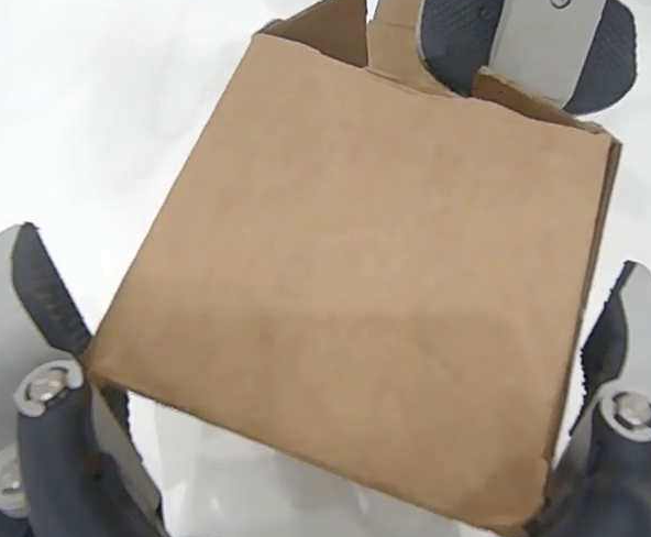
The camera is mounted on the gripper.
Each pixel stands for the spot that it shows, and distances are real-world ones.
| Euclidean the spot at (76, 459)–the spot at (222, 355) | 1.0 in |
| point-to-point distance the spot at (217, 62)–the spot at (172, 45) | 0.9 in |
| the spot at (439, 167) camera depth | 3.8 in |
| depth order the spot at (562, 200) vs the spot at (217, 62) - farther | the spot at (217, 62) |
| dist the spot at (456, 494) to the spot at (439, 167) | 2.2 in |
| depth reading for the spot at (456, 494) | 3.1 in |
